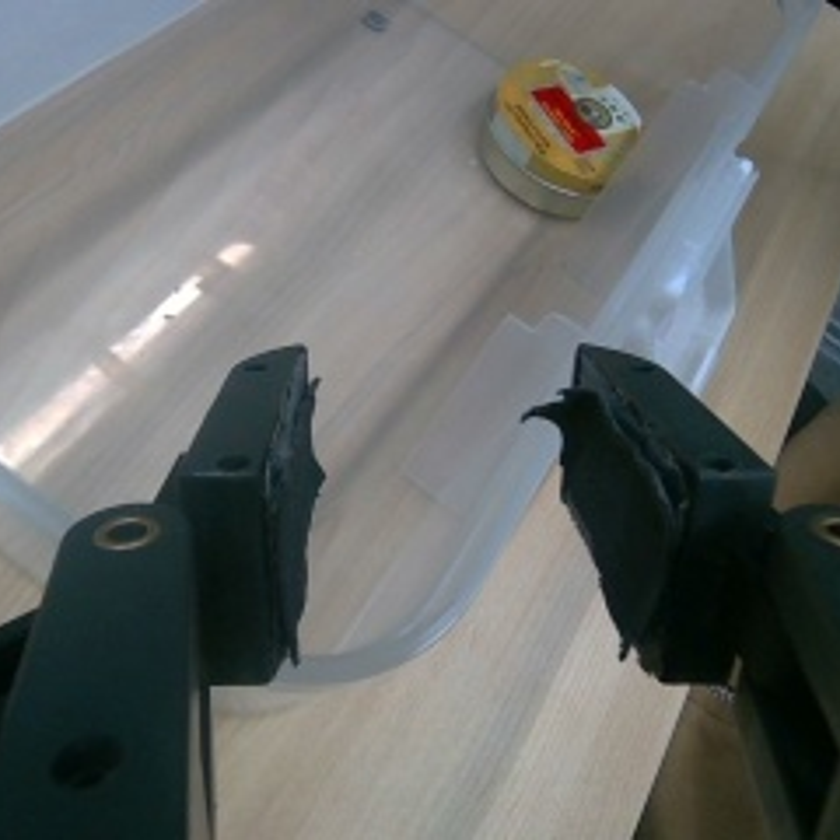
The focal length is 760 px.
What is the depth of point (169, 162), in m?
0.284
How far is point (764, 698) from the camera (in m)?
0.074
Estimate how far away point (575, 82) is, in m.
0.327
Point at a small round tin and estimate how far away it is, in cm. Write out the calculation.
Pixel: (561, 131)
Edge pixels: (493, 109), (617, 167)
Size in pixels = sqrt((617 - 493)^2 + (167 - 109)^2) = 137 px
Real size ≈ 5.6 cm
Depth = focal length * real size / size in pixels = 760 * 5.6 / 137 = 31.1 cm
